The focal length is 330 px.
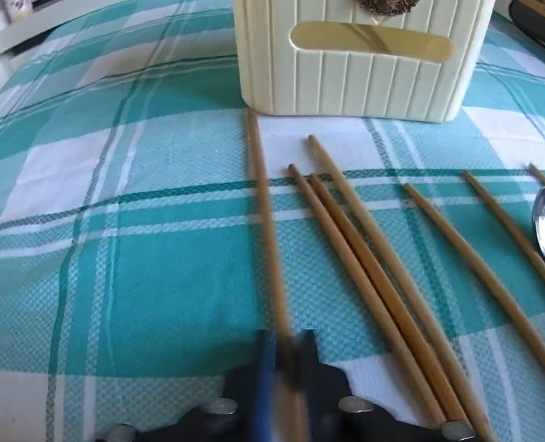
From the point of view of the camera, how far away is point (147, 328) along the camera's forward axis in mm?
128

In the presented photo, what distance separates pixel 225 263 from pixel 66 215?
105 mm

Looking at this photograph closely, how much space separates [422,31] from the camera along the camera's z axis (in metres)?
0.15

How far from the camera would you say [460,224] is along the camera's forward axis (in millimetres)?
155

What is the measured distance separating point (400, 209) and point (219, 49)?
235 mm

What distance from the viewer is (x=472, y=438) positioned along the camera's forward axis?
0.06 metres

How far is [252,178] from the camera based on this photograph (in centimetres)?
17.8

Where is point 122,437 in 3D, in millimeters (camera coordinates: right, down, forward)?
(-37, 51, 62)

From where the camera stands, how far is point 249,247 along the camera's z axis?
0.496ft

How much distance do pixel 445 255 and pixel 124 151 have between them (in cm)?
19.8

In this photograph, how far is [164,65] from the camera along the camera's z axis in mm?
275

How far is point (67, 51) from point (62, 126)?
0.24 metres

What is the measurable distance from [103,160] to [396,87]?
0.634ft

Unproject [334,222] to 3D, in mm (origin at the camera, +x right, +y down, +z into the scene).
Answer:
(30, 1, 158)

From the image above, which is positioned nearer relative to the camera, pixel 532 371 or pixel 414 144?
pixel 532 371

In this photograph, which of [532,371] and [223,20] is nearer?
[532,371]

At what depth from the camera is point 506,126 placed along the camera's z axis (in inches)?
8.47

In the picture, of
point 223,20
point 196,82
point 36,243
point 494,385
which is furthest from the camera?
point 223,20

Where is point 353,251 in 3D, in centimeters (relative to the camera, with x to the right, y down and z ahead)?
(3.7, 1.3, 14.6)

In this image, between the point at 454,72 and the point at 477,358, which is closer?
the point at 477,358

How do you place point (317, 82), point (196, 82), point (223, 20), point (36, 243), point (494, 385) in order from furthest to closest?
point (223, 20)
point (196, 82)
point (317, 82)
point (36, 243)
point (494, 385)

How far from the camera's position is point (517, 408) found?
0.10 m

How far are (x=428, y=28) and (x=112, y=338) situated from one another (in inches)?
8.98
